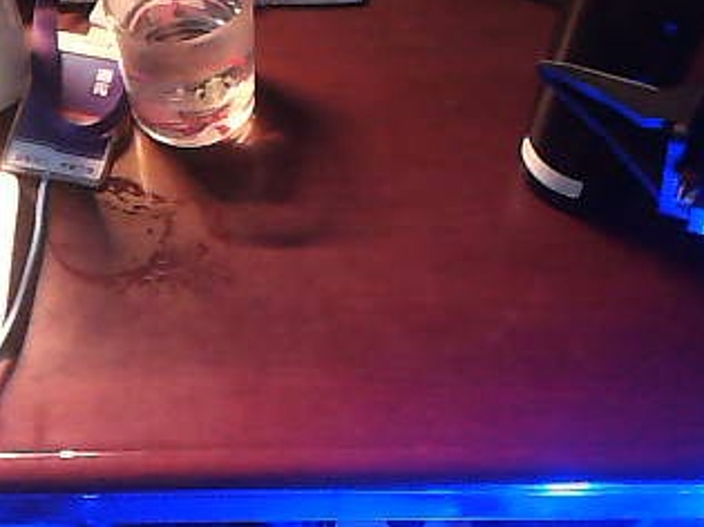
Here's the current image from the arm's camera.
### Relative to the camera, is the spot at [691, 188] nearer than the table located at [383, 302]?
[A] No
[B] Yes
[B]

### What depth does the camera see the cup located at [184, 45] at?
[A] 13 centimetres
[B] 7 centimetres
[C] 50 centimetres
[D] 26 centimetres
[C]

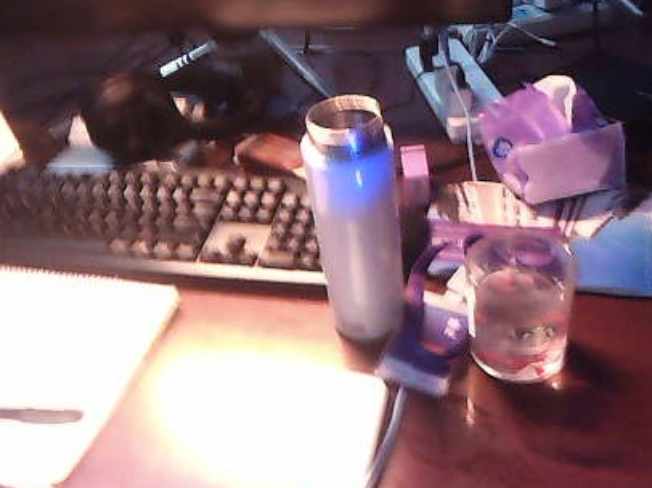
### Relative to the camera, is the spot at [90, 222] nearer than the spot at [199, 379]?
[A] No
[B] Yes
[A]

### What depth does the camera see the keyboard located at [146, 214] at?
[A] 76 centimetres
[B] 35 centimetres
[A]

